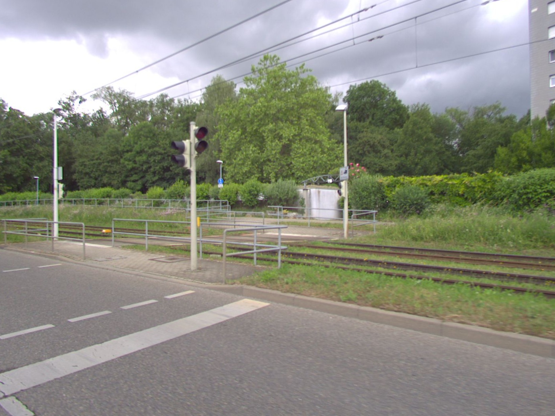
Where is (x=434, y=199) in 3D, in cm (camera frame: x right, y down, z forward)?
(823, -42, 2129)

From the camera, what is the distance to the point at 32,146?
7304cm

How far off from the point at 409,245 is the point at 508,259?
3499 millimetres

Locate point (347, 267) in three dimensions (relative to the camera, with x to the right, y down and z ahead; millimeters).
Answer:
(1788, 1479, 10334)

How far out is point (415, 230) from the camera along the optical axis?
15.3 metres

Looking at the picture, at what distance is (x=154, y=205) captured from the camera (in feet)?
112

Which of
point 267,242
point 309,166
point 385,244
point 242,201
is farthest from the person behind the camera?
point 309,166

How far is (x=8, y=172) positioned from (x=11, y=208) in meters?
14.0

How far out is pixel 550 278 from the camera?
8.55 m

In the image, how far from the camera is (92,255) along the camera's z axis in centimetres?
1123

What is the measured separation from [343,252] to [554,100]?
153ft

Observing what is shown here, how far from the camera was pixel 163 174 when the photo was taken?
70.9m

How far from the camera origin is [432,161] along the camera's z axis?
6716cm

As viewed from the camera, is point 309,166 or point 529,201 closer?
point 529,201

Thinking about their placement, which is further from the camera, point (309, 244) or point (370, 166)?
point (370, 166)

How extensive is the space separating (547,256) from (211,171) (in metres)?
47.6

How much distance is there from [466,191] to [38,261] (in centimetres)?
1876

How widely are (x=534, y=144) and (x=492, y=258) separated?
31.2m

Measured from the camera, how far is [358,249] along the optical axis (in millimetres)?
14086

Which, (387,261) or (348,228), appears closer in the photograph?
(387,261)

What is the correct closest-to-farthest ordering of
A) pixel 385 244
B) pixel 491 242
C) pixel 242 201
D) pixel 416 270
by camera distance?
pixel 416 270, pixel 491 242, pixel 385 244, pixel 242 201

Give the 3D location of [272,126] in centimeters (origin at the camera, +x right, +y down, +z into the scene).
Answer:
(-56, -933, 4652)

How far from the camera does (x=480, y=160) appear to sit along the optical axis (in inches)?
2949
